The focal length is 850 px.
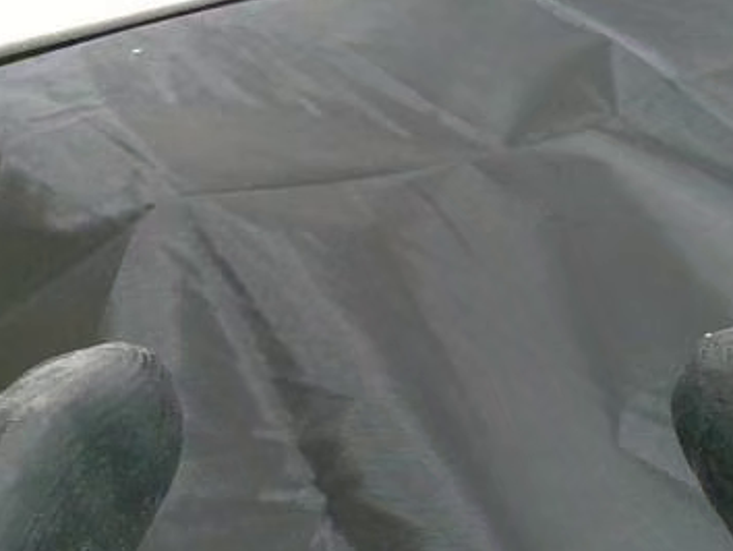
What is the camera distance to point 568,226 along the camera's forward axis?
11.58 inches

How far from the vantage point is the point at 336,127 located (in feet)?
1.136

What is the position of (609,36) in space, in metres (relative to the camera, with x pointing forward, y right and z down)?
(0.392, 0.111, -0.109)

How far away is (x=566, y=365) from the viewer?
24.6cm

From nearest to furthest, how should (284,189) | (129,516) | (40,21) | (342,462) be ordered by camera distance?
(129,516) < (342,462) < (284,189) < (40,21)

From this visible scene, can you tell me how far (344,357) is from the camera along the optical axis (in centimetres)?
25.0

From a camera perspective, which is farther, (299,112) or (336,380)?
(299,112)

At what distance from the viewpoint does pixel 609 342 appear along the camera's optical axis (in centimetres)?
25.3

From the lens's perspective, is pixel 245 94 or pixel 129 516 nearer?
pixel 129 516

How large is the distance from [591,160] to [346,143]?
94mm

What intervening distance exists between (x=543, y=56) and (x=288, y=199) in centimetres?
14.9

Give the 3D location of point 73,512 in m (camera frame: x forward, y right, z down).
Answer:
(0.071, -0.025, 0.020)

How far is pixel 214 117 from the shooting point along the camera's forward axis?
35.7 cm

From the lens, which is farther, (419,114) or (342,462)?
(419,114)

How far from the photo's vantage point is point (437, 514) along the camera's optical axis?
21.1 cm

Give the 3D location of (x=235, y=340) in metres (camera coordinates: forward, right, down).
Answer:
(0.255, -0.040, 0.020)

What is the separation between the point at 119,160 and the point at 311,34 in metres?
0.126

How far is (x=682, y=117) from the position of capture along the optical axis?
34.4 centimetres

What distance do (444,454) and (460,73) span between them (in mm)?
203

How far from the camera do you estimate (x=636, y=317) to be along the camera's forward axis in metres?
0.261

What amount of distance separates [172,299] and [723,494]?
0.204 m

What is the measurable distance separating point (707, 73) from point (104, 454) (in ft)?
1.151

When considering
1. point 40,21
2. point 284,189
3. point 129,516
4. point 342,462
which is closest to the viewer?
point 129,516
